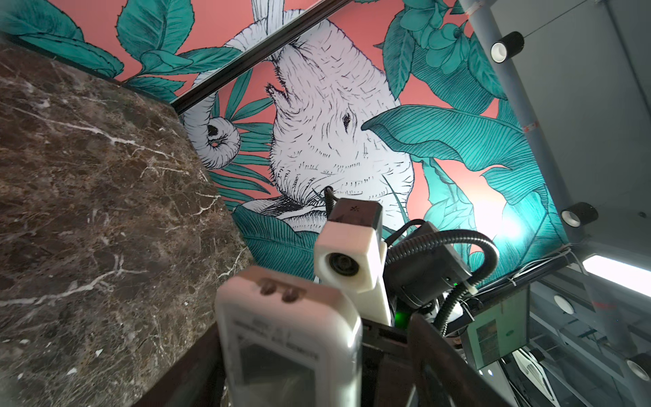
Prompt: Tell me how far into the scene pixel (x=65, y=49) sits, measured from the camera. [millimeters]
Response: 446 millimeters

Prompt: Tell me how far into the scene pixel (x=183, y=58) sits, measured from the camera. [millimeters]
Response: 628 millimeters

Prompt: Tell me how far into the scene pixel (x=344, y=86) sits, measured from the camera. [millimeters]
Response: 754 millimeters

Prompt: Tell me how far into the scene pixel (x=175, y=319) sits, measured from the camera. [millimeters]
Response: 394 millimeters

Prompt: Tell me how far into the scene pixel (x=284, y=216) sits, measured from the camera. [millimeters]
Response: 800 millimeters

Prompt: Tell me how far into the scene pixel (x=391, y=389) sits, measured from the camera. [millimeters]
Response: 123 millimeters

